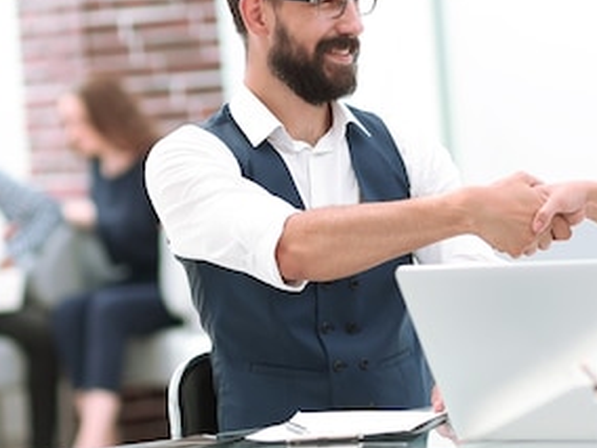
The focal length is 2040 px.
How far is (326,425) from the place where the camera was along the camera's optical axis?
8.57 feet

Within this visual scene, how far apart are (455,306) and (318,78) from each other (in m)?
0.93

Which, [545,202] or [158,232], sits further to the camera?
[158,232]

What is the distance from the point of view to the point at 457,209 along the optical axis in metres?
2.99

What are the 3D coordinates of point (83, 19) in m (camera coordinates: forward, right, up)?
(7.59, -0.79, 0.75)

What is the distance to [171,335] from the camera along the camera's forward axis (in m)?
7.55

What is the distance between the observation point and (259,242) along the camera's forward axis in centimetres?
303

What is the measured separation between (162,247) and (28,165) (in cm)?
71

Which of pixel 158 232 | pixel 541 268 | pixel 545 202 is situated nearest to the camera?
pixel 541 268

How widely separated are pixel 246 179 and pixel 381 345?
0.34m

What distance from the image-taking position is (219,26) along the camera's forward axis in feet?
25.3

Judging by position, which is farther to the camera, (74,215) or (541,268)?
(74,215)

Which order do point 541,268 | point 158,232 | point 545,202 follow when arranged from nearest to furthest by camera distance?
1. point 541,268
2. point 545,202
3. point 158,232

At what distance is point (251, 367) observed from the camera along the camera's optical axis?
10.4 ft

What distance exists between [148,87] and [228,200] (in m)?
4.54

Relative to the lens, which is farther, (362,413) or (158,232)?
(158,232)

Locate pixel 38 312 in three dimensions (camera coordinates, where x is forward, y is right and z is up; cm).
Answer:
(747, -94, -32)

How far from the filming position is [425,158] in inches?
136

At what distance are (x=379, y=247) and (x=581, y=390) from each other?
2.08 feet

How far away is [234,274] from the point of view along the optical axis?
126 inches

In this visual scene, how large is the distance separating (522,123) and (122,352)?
1709 millimetres

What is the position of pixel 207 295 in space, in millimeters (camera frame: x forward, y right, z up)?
(3234, -144, -113)

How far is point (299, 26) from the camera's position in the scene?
3.30 metres
